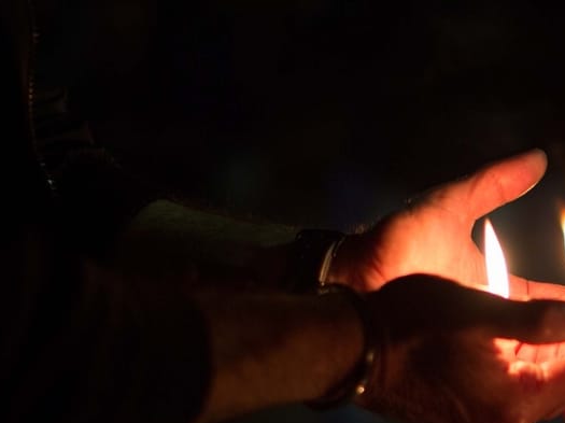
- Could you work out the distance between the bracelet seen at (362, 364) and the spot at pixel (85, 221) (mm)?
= 312
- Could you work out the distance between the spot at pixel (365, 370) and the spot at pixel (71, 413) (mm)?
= 204
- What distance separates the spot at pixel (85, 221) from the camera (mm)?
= 1366
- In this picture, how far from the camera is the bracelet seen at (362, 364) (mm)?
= 1166
